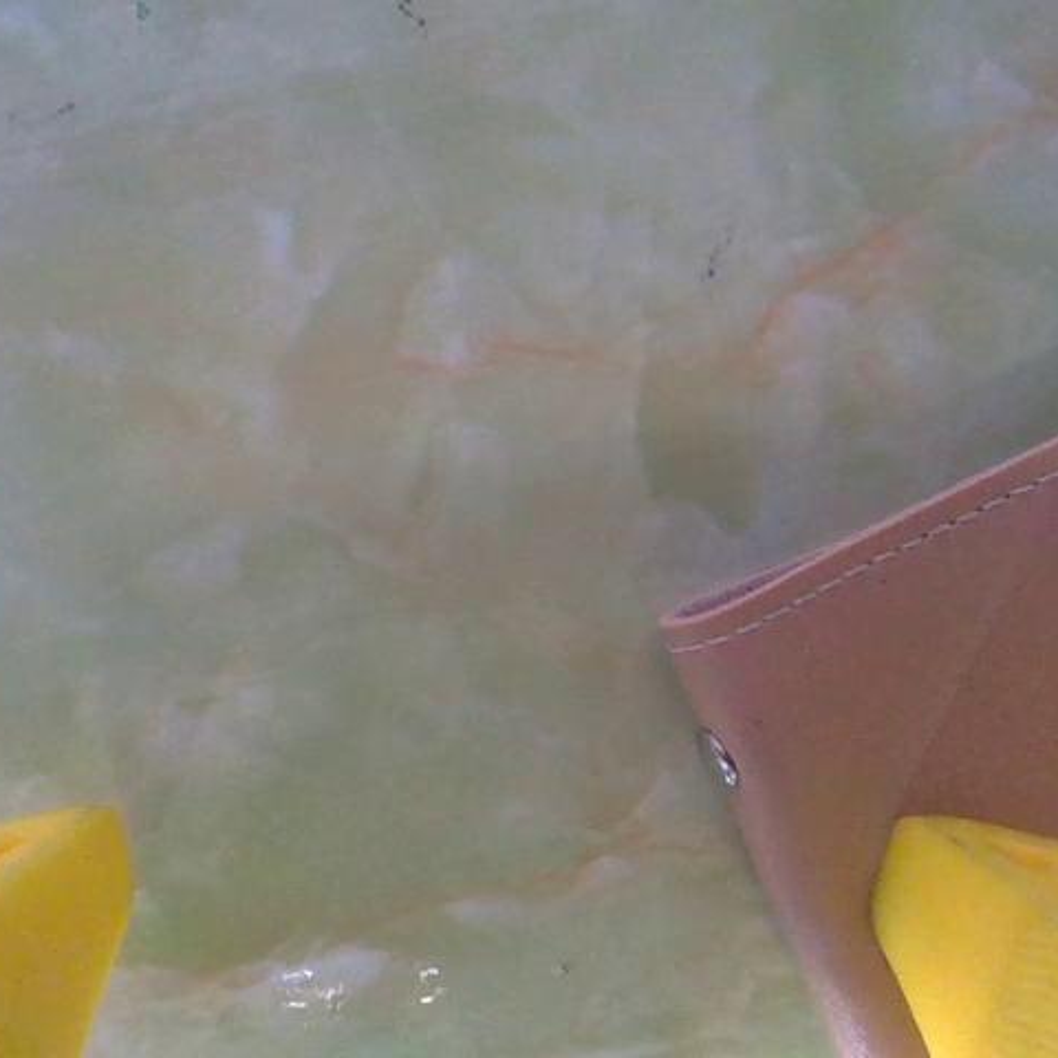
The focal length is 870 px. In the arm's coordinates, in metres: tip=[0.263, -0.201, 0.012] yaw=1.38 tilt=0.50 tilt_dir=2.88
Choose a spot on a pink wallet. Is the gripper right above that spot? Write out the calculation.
Pink wallet: at (986, 660)
Spot straight below the gripper: (507, 792)
Offset right in the image ≈ 0.049 m
Offset up in the image ≈ 0.017 m
Image right, in the arm's axes = (cos(yaw), sin(yaw)) = (cos(1.38), sin(1.38)) = (0.190, 0.982)
Image up, in the arm's axes = (-sin(yaw), cos(yaw)) = (-0.982, 0.190)
Move = offset right × image right + offset up × image up = 0.049 × (0.190, 0.982) + 0.017 × (-0.982, 0.190) = (-0.007, 0.051) m
New position = tip + move = (0.263, -0.201) + (-0.007, 0.051) = (0.256, -0.150) m
Distance to move = √((-0.007)² + 0.051²) = 0.051 m
Lined up (within 0.02 m)? 0.051 ≥ 0.02, so no
